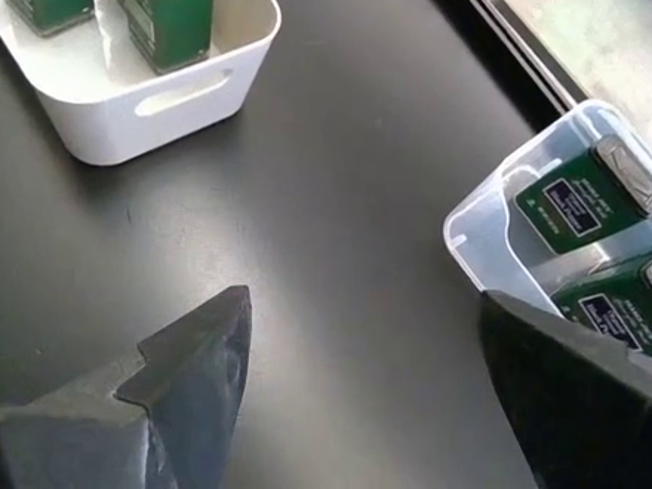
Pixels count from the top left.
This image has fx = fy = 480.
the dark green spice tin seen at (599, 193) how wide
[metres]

about 0.056 metres

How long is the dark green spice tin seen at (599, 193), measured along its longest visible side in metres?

about 0.084 metres

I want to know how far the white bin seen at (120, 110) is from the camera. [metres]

about 0.245 metres

